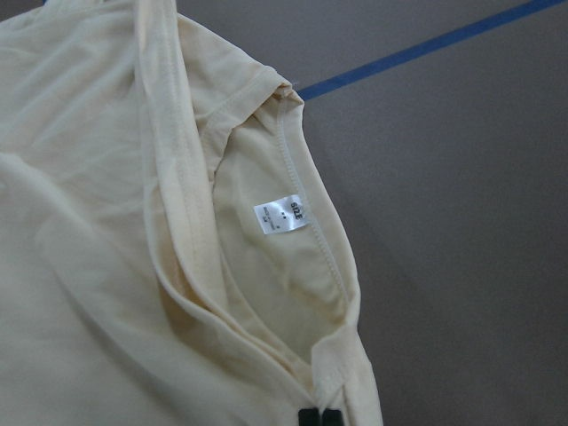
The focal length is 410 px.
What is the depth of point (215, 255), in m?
0.215
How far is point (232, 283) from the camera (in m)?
0.210
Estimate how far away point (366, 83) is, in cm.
25.9
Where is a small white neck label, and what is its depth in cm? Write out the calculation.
Location: (282, 215)
Opposite edges: (259, 222), (303, 209)
Apparent size = √((303 − 259)² + (222 − 209)²) = 46 px
Physical size ≈ 2.5 cm
Distance = focal length × physical size ÷ apparent size = 410 × 2.5 ÷ 46 = 22.3 cm
